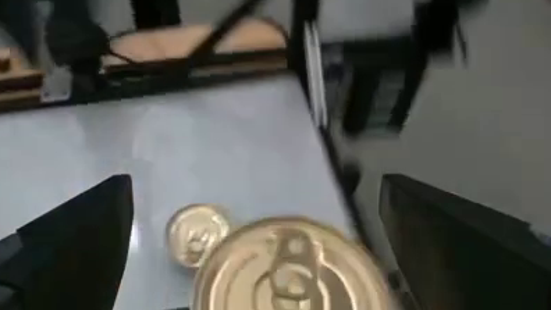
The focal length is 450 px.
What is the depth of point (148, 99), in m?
0.772
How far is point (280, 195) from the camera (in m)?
0.630
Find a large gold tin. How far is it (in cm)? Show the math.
Position in the image: (294, 292)
Edges: (194, 293), (390, 293)
Size in the image = 390 - 194 = 196 px
True size ≈ 8.4 cm
Distance from the camera = focal length * true size / size in the image = 450 * 8.4 / 196 = 19.3 cm
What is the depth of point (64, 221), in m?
0.079
